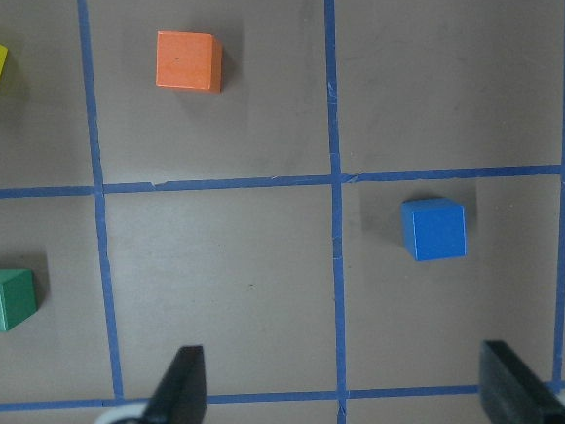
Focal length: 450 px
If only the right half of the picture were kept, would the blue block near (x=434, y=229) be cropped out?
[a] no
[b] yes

a

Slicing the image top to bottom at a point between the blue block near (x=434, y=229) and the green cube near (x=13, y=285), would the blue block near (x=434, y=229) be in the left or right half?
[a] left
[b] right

b

